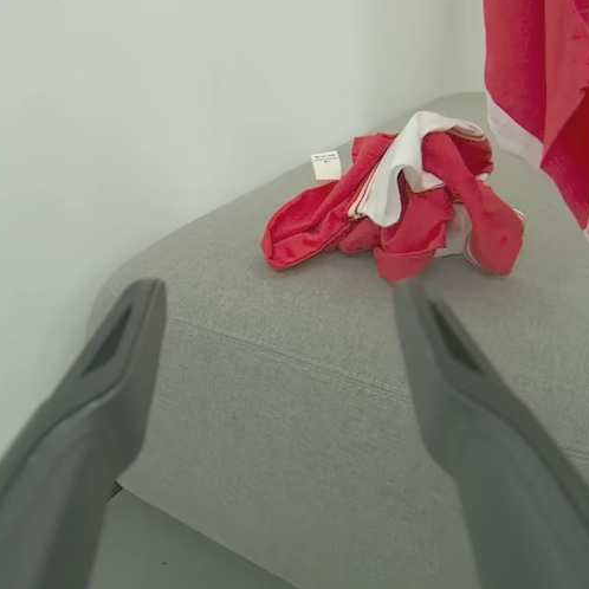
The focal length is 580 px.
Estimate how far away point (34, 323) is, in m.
0.568
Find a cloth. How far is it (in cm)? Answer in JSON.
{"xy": [452, 220], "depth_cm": 44.5}
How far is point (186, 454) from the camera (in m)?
0.489
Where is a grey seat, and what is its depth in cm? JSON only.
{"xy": [284, 463], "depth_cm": 42.3}
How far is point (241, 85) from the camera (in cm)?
75.1
